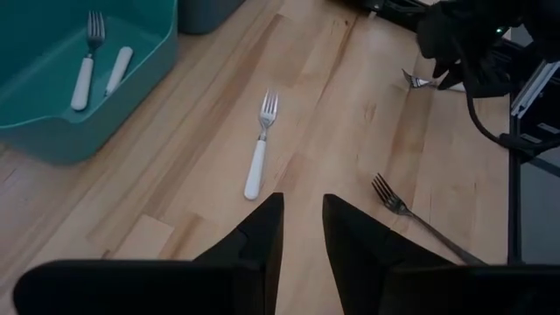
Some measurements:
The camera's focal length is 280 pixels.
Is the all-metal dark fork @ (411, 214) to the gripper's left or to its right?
Right.
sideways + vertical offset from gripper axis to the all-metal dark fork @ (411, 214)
17.2 cm to the right / 15.2 cm down.
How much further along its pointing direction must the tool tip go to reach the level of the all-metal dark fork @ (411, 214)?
25.2 cm.
